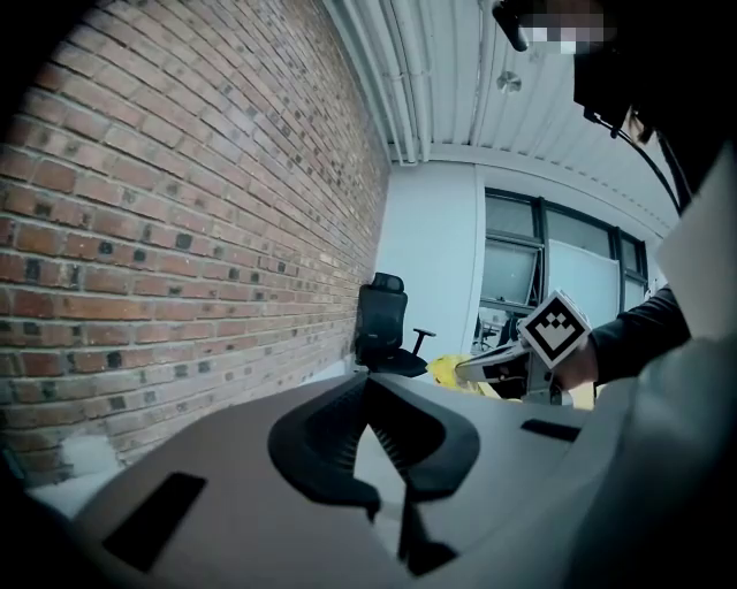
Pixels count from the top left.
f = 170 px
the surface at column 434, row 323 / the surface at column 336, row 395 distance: 5.9 ft
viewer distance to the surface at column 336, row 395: 0.3 ft
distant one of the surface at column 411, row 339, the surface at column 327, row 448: the surface at column 411, row 339
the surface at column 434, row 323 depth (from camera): 5.6 ft
